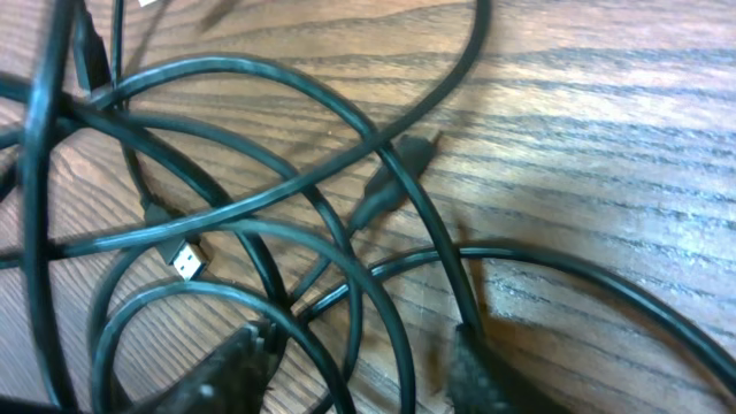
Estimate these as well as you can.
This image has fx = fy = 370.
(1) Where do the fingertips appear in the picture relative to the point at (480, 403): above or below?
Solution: The fingertips appear above the point at (480, 403) in the picture.
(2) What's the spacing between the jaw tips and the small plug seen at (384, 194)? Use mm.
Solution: Something like 48 millimeters.
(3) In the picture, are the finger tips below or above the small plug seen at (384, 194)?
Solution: The finger tips appear below the small plug seen at (384, 194) in the picture.
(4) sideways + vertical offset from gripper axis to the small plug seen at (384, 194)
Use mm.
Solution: Shift 6 millimeters right and 23 millimeters up.
